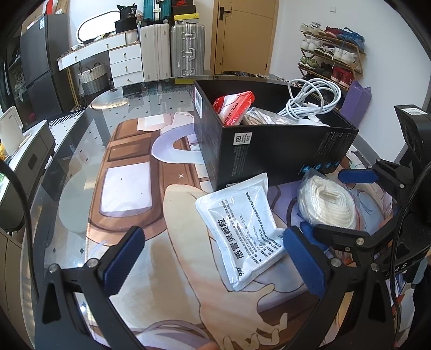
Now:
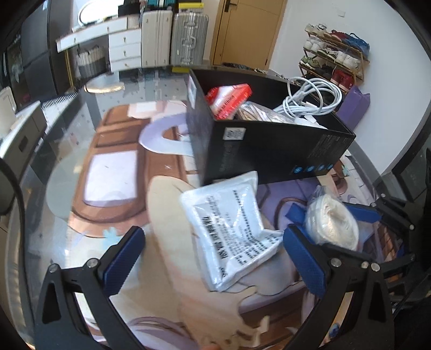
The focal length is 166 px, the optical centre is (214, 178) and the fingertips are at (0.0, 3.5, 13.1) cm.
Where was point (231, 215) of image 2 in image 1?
[244, 216]
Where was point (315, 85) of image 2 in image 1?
[314, 85]
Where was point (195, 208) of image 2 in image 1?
[210, 212]
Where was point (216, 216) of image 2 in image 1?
[231, 218]
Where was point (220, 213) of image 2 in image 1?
[234, 215]
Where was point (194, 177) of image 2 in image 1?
[207, 183]
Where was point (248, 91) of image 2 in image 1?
[251, 97]
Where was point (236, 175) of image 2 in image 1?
[247, 178]
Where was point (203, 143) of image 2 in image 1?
[213, 150]
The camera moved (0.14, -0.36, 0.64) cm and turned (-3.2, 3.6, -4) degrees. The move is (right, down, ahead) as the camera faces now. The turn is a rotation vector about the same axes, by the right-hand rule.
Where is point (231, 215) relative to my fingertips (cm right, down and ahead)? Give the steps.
In image 1: (244, 216)
Lens distortion: small
Corrected for the turn = (244, 216) rotated by (3.2, -3.6, 4) degrees = (231, 208)
Parallax in y = 208 - 215 = -7 px, too small to triangulate
Depth by eye ≈ 12.5 cm
Right of the camera = (x - centre x) * depth / focal length = (231 - 214) * 12.5 / 166 = 1.3 cm
Down from the camera = (y - centre y) * depth / focal length = (215 - 178) * 12.5 / 166 = 2.8 cm
From the fingertips = (right, down, depth) - fingertips = (1.3, 2.8, 12.5) - (0.0, 3.5, 13.1) = (1.3, -0.7, -0.6) cm
Would the fingertips close on that exact spot? yes
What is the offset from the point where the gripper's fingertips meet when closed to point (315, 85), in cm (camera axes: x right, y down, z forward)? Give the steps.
In image 1: (314, 85)
Lens distortion: too large to triangulate
Depth by eye ≈ 14.4 cm
Right of the camera ≈ 11.8 cm
Down from the camera ≈ -10.9 cm
From the fingertips = (right, down, depth) - fingertips = (11.8, -10.9, 14.4) - (0.0, 3.5, 13.1) = (11.8, -14.4, 1.3) cm
Would the fingertips close on that exact spot? no
